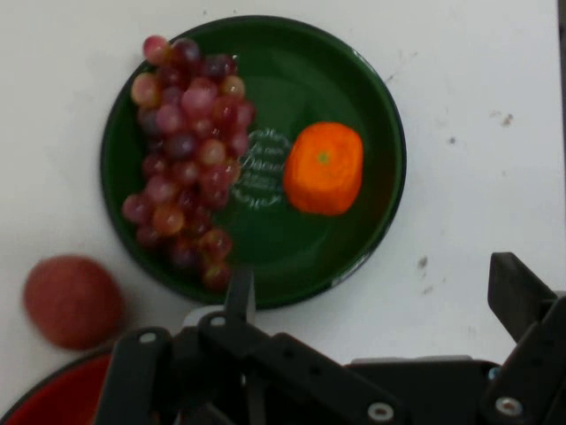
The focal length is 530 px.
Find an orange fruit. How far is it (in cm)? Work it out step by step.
Position in the image: (324, 167)
Edges: (318, 213), (329, 122)
Size in pixels = √((329 − 318)² + (213 − 122)²) = 92 px
Physical size ≈ 6.5 cm
Distance = focal length × physical size ÷ size in pixels = 530 × 6.5 ÷ 92 = 37.4 cm
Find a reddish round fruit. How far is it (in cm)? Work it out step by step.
Position in the image: (71, 301)
Edges: (44, 259), (102, 342)
Size in pixels = √((102 − 44)² + (342 − 259)²) = 101 px
Physical size ≈ 6.5 cm
Distance = focal length × physical size ÷ size in pixels = 530 × 6.5 ÷ 101 = 34.1 cm
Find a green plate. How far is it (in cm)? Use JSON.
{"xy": [371, 97], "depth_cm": 40.4}
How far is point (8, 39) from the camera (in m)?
0.428
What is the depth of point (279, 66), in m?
0.422
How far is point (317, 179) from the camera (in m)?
0.356
